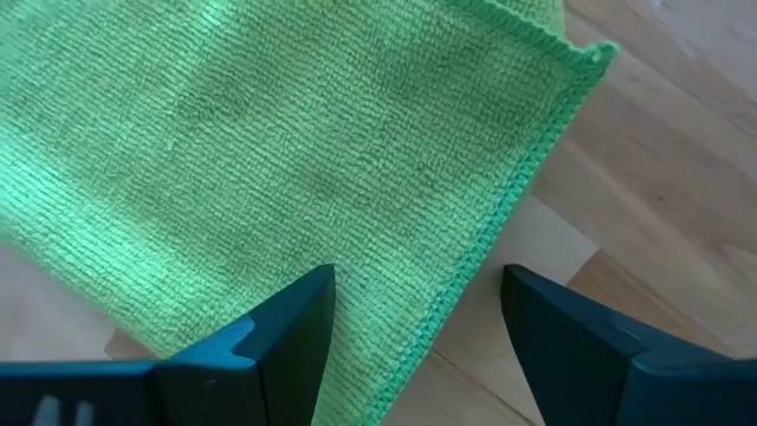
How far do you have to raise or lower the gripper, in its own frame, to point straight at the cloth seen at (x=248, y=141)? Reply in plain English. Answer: Move 3.6 centimeters up.
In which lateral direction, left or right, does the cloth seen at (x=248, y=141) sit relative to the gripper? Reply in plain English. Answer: Easy: left.
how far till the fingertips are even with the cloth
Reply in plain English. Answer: Roughly 2.0 centimeters.
